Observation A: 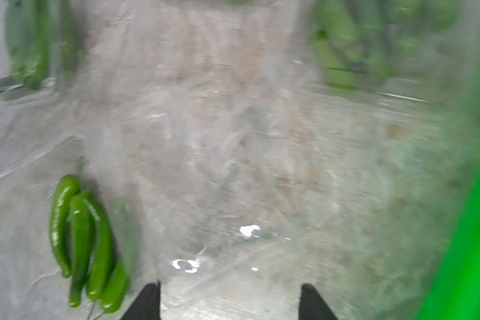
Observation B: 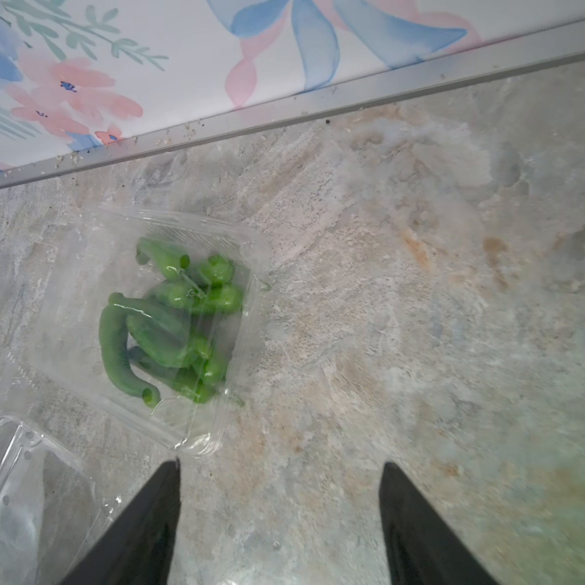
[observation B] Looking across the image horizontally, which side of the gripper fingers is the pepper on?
Left
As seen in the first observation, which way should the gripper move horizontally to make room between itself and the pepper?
Right
